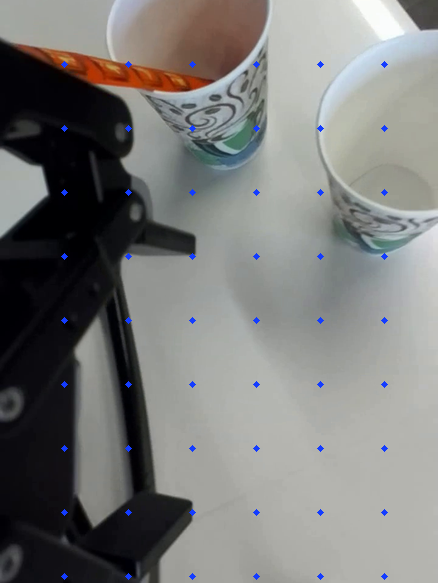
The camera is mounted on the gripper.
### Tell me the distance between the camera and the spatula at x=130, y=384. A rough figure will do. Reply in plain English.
Around 31cm.

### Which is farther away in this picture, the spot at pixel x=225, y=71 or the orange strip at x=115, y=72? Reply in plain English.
The spot at pixel x=225, y=71 is farther.

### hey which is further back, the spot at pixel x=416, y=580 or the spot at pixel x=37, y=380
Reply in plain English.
Looks like the spot at pixel x=416, y=580.

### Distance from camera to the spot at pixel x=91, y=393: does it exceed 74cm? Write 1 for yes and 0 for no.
0

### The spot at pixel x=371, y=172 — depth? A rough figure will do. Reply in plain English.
About 30cm from the camera.

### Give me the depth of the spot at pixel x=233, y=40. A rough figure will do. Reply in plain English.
About 28cm.

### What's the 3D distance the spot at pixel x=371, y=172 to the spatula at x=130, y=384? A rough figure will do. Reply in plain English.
That's roughly 22cm.

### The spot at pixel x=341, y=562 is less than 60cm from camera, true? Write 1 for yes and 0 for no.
1

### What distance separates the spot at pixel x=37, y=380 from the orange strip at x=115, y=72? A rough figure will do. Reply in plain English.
Just about 18cm.

